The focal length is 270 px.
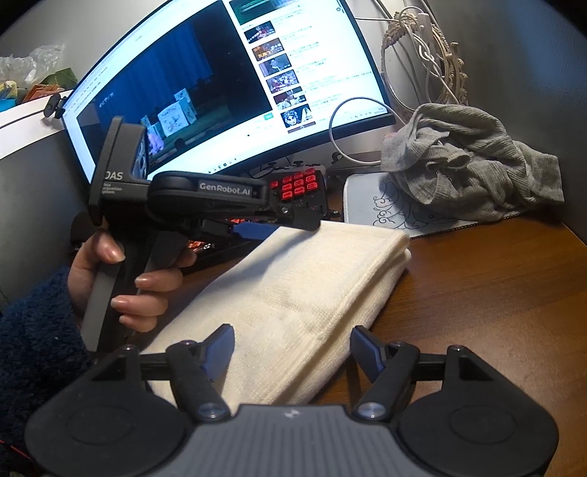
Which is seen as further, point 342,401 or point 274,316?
point 274,316

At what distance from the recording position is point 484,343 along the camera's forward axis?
0.134m

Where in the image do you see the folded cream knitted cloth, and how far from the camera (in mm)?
(294, 293), 172 mm

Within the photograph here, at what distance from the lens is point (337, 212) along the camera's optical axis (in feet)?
1.168

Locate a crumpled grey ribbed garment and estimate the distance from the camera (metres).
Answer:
(470, 165), 0.204 metres

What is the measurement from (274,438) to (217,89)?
438 mm

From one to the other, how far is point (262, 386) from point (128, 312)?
12.9 cm

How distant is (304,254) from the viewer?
202 millimetres

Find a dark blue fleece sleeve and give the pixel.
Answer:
[33,337]

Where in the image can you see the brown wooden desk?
(477, 301)

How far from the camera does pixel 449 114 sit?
215 millimetres

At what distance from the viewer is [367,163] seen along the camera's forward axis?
14.28 inches

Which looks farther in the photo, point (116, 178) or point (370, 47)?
point (370, 47)

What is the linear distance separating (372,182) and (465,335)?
240 mm

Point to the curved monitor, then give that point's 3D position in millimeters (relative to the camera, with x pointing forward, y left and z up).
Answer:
[227,84], at (335, 99, 273)

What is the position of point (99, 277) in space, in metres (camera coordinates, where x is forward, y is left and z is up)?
(0.178, 0.155, -0.009)

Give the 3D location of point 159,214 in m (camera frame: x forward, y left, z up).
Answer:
(0.181, 0.098, 0.038)

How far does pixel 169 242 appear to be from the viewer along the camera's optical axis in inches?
8.24

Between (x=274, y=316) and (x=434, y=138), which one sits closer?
(x=274, y=316)

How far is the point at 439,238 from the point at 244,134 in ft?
1.021

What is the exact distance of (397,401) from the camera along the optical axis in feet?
0.199

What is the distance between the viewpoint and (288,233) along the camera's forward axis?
0.238 m
